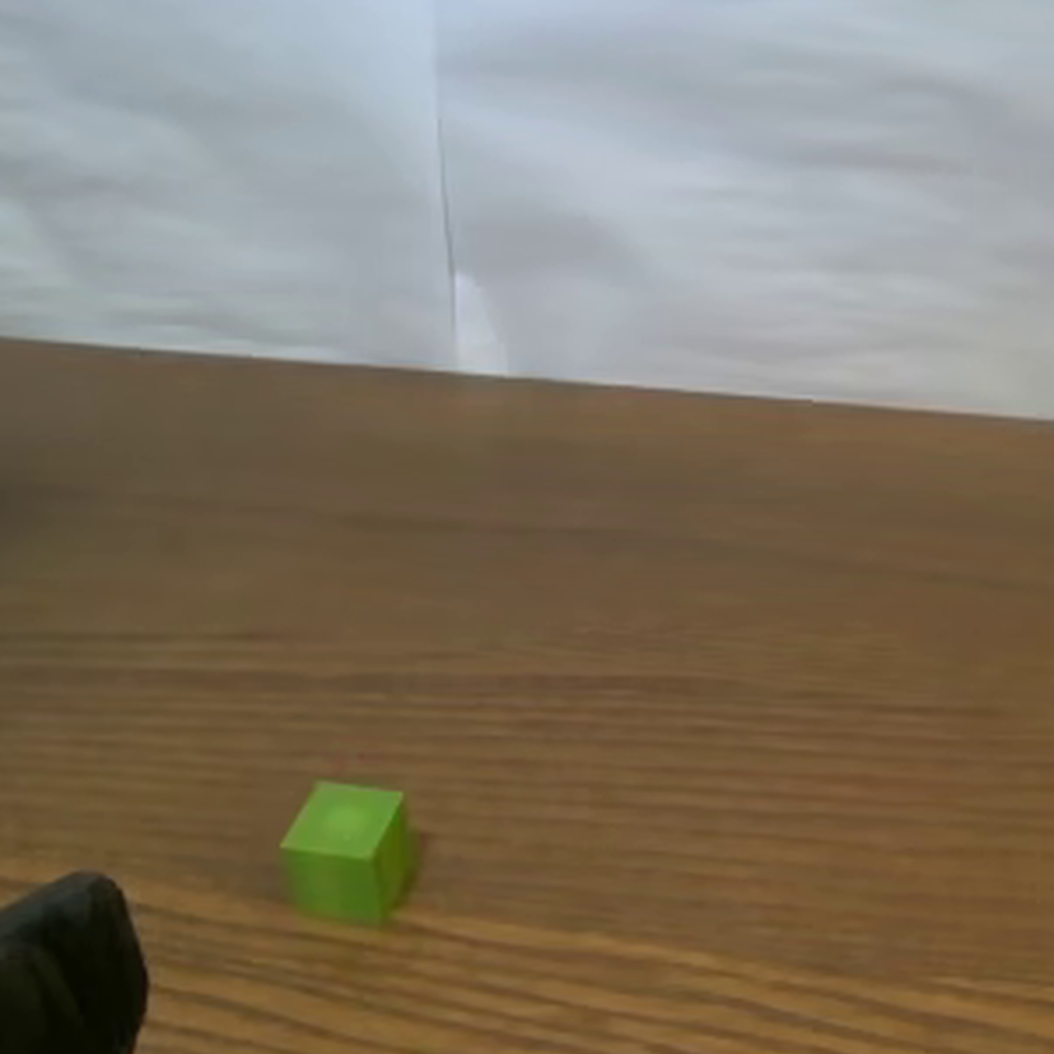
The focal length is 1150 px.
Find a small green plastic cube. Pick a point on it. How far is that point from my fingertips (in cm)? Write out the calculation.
Where the fingertips would meet: pixel (698, 946), depth ≈ 9.9 cm
Small green plastic cube: pixel (344, 849), depth ≈ 30.3 cm
Forward = object depth − fingertip depth = 30.3 − 9.9 = 20.4 cm
Right of the fingertips ≈ -9.3 cm
Down from the fingertips ≈ 3.7 cm
Straight-line distance = √(forward² + right² + down²) = √(20.4² + (-9.3)² + 3.7²) = 22.7 cm
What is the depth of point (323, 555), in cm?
48.6
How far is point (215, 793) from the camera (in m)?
0.363
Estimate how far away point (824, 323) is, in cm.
61.6
